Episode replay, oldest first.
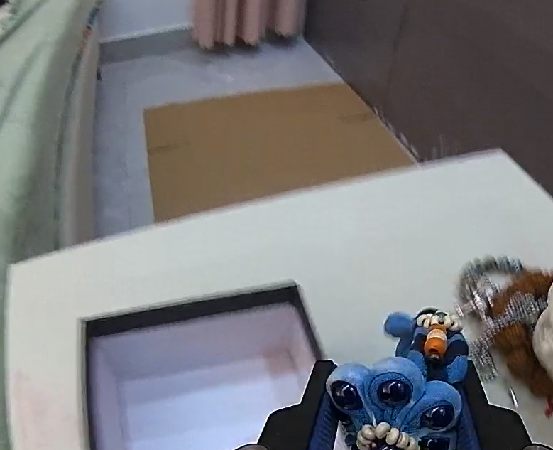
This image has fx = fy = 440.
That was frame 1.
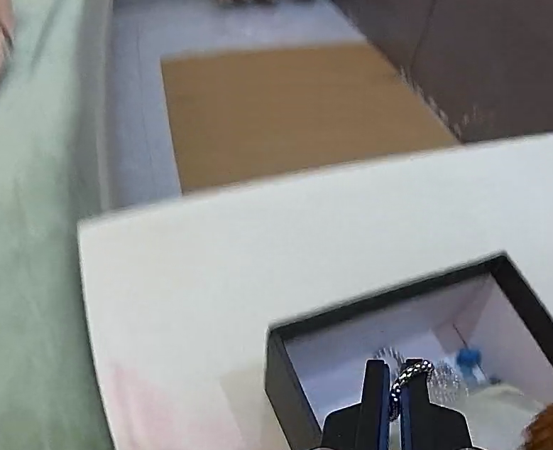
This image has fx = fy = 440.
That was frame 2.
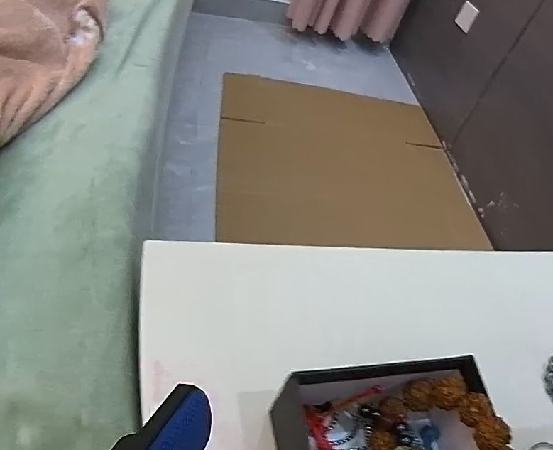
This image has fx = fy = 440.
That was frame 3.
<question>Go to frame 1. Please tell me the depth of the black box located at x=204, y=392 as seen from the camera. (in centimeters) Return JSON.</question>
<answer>{"answer_cm": 21.5}</answer>
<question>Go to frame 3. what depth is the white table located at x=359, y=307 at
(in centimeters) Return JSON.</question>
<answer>{"answer_cm": 28.9}</answer>
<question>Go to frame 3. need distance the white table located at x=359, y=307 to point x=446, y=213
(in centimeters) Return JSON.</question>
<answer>{"answer_cm": 86.8}</answer>
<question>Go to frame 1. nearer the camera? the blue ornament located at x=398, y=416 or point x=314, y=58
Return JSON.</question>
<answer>{"answer": "blue ornament located at x=398, y=416"}</answer>
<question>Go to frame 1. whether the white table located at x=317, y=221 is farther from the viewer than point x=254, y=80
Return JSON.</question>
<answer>{"answer": false}</answer>
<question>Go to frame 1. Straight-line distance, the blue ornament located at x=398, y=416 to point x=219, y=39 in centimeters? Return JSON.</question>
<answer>{"answer_cm": 162.6}</answer>
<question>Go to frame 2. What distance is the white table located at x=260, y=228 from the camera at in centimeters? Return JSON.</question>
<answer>{"answer_cm": 23.6}</answer>
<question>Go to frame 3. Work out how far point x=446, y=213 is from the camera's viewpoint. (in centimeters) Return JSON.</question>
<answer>{"answer_cm": 106.4}</answer>
